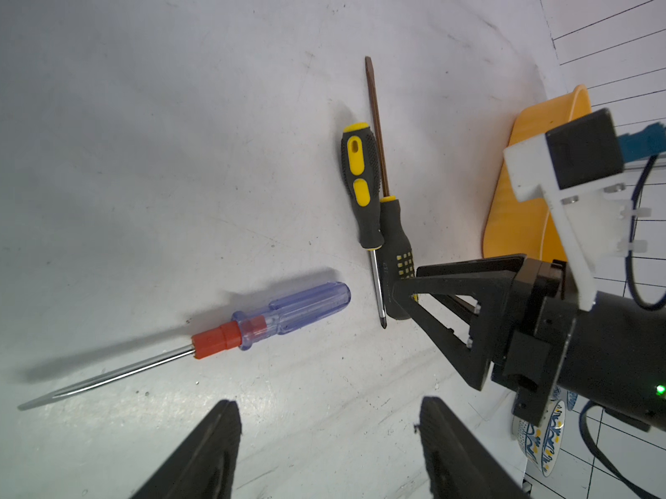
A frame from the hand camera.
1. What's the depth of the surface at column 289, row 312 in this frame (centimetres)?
16.9
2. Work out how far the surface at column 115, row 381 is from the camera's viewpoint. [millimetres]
125
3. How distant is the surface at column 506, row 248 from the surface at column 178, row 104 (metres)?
0.342
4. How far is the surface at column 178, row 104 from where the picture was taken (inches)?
5.2
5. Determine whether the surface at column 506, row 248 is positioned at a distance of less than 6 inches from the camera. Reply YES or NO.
NO.
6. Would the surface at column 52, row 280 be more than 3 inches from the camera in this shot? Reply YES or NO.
YES.
